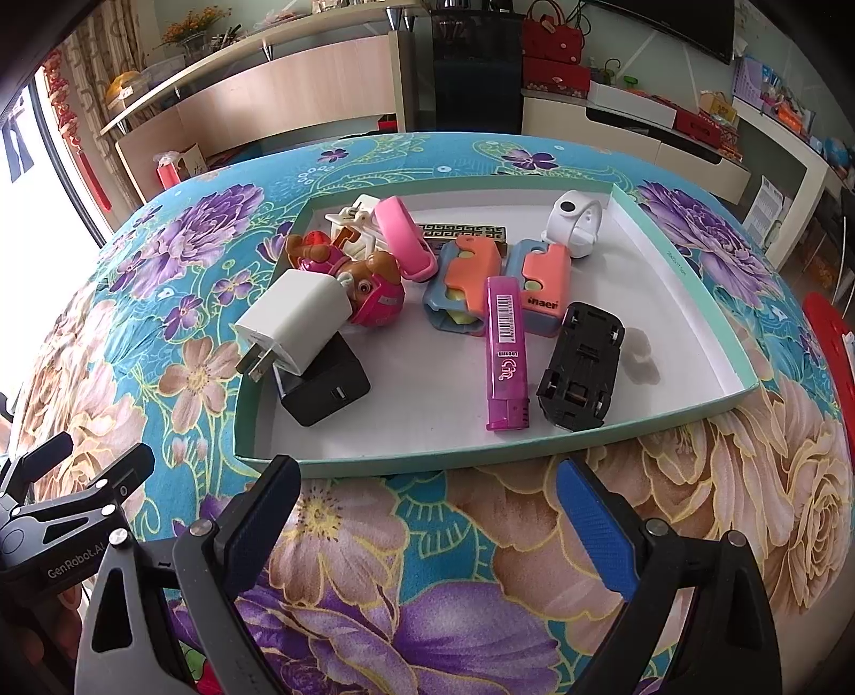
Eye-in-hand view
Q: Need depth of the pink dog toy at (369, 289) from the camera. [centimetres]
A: 17.2
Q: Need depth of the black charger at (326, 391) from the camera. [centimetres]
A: 15.4
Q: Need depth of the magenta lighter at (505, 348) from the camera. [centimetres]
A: 15.6
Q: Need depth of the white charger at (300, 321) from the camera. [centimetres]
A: 13.3
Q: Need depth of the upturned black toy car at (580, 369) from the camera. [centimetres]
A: 14.4
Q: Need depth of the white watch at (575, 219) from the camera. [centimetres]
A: 18.1
